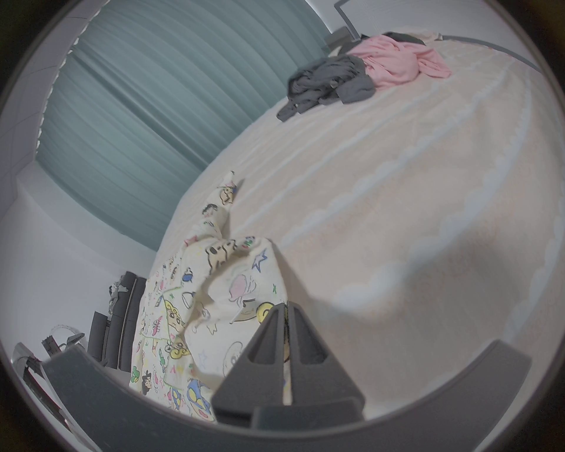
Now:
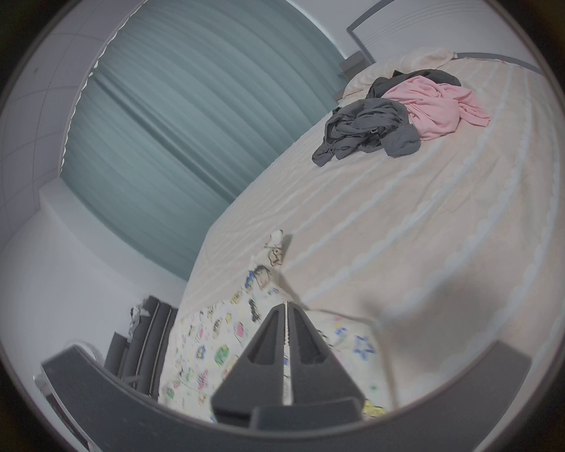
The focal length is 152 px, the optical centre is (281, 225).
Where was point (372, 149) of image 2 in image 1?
[331, 101]
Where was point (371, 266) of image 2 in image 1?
[303, 183]
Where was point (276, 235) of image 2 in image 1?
[227, 176]
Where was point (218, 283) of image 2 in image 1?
[181, 237]
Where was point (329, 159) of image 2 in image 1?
[292, 115]
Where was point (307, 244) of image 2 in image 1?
[255, 181]
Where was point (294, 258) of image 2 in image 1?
[243, 195]
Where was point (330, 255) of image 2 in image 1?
[271, 184]
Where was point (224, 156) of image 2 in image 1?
[199, 123]
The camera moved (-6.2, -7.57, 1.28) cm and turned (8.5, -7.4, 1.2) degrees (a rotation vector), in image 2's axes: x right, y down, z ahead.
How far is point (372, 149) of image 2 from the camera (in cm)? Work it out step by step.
Match in image 1: (331, 101)
Lens distortion: too large to triangulate
Estimated depth ≈ 30.1 cm
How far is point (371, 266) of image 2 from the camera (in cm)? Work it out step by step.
Match in image 1: (303, 183)
Lens distortion: too large to triangulate
Estimated depth ≈ 17.1 cm
